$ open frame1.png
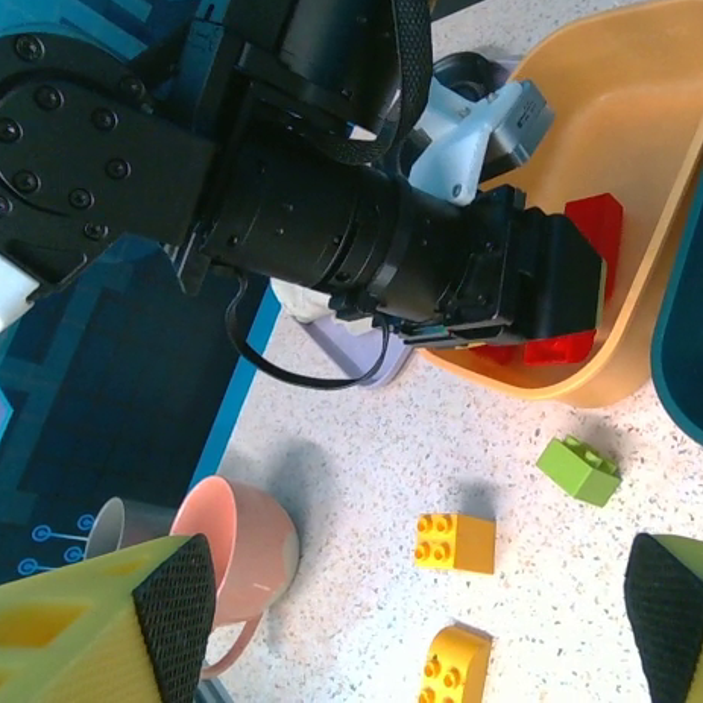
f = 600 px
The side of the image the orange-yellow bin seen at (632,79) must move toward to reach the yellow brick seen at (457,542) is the left.
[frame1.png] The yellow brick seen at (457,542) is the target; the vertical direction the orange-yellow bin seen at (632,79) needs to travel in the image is down.
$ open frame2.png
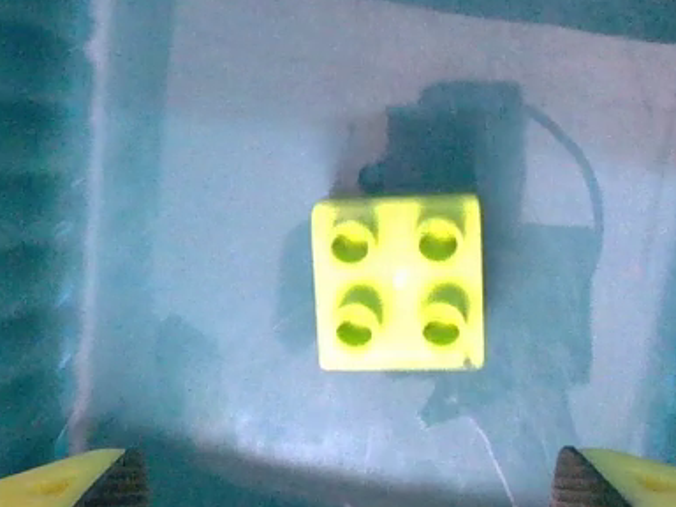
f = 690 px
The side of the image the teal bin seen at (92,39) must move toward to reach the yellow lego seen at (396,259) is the right.
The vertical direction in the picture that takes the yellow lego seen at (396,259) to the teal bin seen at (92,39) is up.
